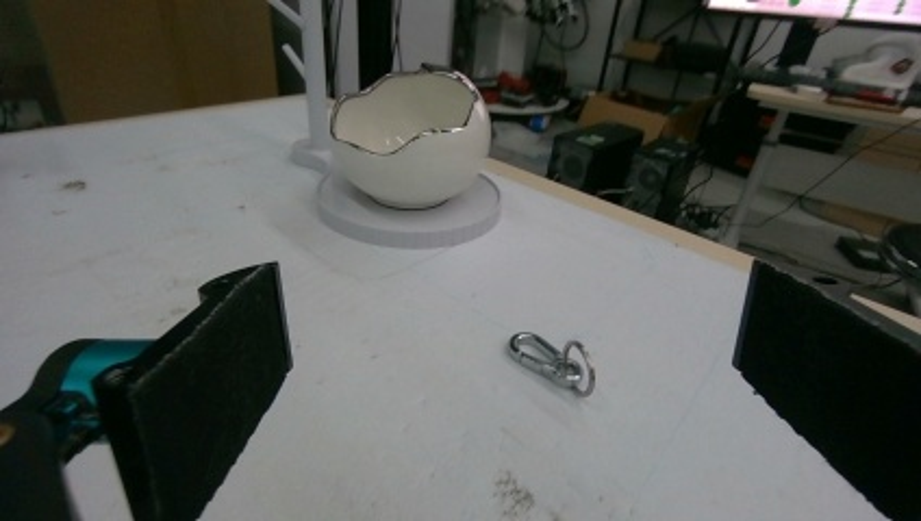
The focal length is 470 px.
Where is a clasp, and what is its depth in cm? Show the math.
Position in the image: (552, 361)
Edge pixels: (515, 335), (593, 377)
Size in pixels = √((593 − 515)² + (377 − 335)²) = 89 px
True size ≈ 5.1 cm
Depth = focal length × true size ÷ size in pixels = 470 × 5.1 ÷ 89 = 26.9 cm
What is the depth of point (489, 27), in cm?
299.7
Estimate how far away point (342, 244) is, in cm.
37.1
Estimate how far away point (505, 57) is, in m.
3.088
